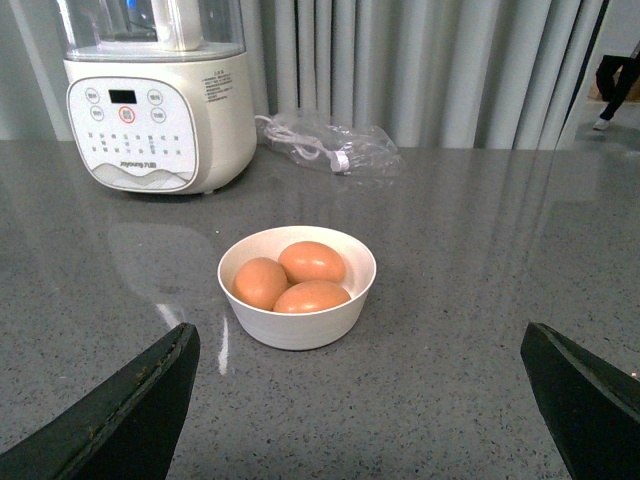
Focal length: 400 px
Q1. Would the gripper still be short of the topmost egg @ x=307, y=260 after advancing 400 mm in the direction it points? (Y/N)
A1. N

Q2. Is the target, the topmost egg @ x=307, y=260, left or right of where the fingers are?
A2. left

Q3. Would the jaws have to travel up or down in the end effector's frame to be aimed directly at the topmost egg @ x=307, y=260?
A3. down

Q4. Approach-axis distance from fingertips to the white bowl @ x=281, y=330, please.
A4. approx. 12.5 cm

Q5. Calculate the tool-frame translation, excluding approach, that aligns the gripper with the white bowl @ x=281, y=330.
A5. left: 3.5 cm, then down: 11.2 cm

